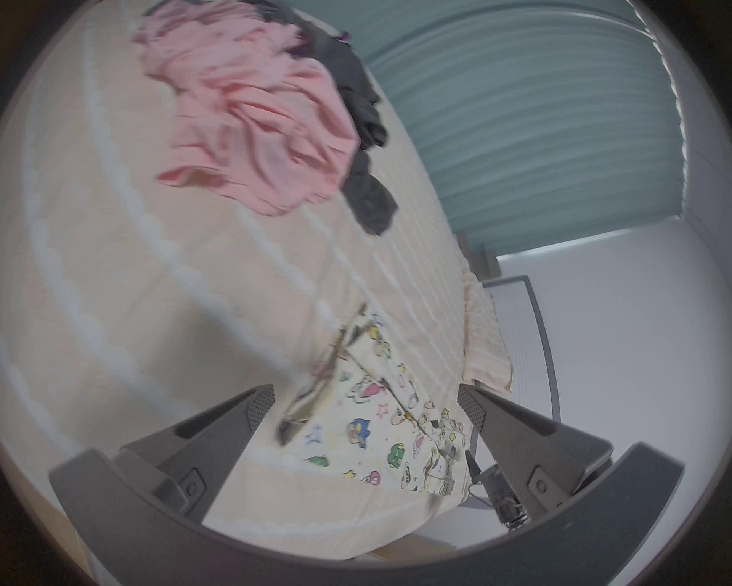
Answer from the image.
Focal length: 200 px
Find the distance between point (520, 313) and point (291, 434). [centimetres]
147.3 centimetres or so.
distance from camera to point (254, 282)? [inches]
6.4 inches or so.
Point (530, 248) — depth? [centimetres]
Estimated at 140.3 centimetres.
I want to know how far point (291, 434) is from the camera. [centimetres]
Somewhere near 14.7 centimetres.
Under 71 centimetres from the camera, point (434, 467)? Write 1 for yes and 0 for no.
1
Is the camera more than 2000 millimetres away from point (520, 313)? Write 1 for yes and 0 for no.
0
